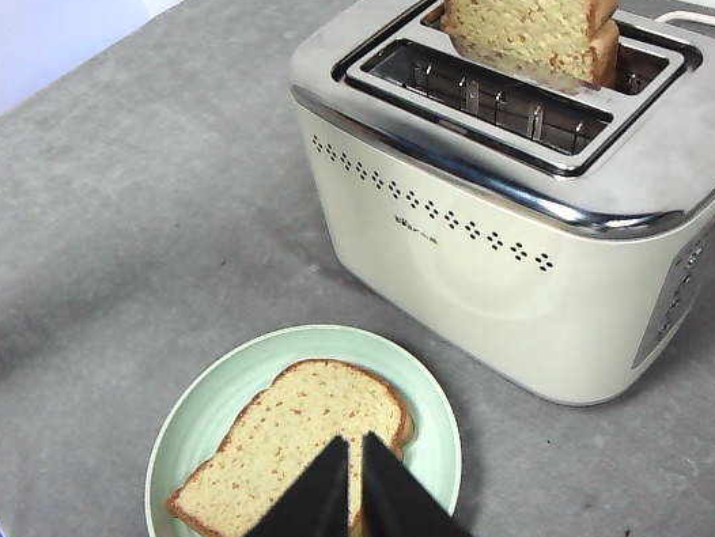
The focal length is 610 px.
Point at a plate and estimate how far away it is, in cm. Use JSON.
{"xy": [195, 428], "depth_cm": 41.8}
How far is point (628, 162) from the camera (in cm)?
27.6
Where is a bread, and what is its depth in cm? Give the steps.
Pixel: (541, 29)
Edge pixels: (447, 33), (617, 33)
Size in pixels = 617 - 447 = 170 px
Physical size ≈ 9.8 cm
Distance = focal length × physical size / size in pixels = 610 × 9.8 / 170 = 35.2 cm
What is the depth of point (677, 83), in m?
0.30
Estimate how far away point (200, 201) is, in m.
0.58
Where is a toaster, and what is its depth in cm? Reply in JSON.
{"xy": [538, 219], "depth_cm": 27.8}
